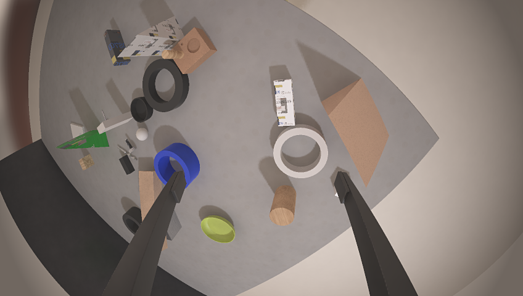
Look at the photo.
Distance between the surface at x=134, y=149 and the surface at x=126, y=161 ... 6.8 cm
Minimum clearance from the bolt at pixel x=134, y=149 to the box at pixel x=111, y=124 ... 4.6 cm
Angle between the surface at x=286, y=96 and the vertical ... 90°
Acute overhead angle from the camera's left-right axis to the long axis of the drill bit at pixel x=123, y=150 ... 23°
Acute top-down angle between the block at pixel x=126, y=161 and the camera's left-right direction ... 69°
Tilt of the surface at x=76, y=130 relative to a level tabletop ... 1°
